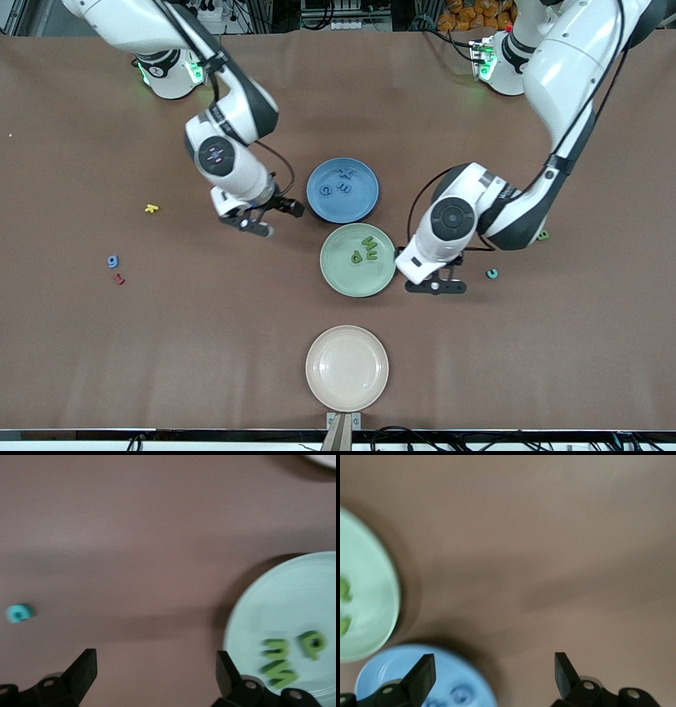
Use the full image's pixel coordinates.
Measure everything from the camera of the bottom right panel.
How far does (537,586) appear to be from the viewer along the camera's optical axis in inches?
9.43

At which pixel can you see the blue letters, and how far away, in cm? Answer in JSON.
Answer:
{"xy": [459, 695], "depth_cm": 28.7}

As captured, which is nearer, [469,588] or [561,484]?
[561,484]

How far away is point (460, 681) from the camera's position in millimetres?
281

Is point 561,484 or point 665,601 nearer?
point 561,484

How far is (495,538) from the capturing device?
9.03 inches

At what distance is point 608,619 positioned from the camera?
242 mm

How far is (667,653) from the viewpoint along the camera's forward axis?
246 millimetres

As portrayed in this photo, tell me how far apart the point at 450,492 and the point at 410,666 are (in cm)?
24.1

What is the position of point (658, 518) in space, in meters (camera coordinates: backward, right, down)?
(-0.206, 0.153, -0.065)

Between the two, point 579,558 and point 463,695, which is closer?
point 579,558

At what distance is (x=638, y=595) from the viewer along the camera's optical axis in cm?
23.0

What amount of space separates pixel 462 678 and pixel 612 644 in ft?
0.668

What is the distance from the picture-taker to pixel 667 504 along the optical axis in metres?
0.202

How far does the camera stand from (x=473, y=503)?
22.1 centimetres

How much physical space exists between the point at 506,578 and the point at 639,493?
163mm

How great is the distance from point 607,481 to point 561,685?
194mm

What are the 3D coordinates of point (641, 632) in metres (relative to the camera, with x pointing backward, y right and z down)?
(-0.242, 0.160, 0.061)
